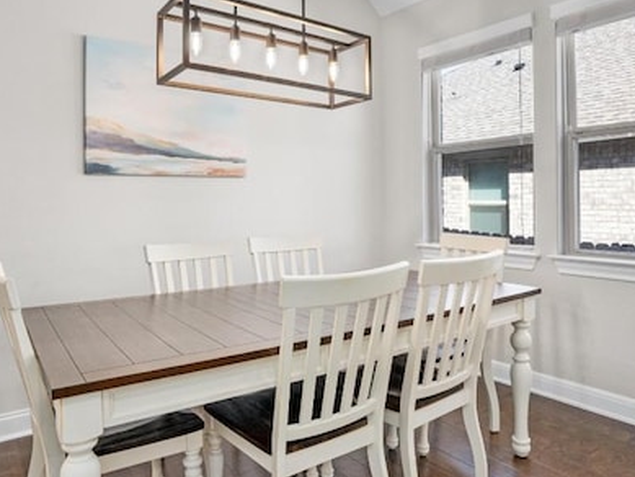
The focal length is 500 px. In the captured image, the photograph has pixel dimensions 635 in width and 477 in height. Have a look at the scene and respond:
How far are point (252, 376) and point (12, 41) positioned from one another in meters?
2.23

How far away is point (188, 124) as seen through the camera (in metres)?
3.10

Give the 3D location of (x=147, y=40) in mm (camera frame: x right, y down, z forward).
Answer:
(-1035, -1212, 2930)

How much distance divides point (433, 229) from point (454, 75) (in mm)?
1176

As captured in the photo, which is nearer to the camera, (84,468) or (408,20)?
(84,468)

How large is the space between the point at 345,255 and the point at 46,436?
2.69 m

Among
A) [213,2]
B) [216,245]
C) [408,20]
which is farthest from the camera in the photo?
[408,20]

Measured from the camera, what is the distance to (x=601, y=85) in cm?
283

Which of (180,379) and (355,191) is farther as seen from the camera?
(355,191)

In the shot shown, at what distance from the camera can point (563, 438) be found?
2.61 metres

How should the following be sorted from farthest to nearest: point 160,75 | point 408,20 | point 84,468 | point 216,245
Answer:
point 408,20 → point 216,245 → point 160,75 → point 84,468

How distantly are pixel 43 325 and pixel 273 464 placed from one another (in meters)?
0.98

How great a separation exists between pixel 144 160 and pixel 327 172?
56.5 inches

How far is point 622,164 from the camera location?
280 cm

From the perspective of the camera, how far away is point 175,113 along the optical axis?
304cm

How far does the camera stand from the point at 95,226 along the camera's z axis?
9.28ft

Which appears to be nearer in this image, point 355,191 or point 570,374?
point 570,374

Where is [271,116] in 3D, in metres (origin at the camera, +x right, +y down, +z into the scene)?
(-0.33, -0.88, 3.50)

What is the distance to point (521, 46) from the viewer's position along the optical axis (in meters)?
3.16

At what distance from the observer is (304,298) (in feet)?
4.55

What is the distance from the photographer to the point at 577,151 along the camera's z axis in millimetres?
2990

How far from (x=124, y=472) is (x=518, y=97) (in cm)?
308

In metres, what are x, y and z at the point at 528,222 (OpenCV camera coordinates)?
(1.36, -0.11, 3.26)
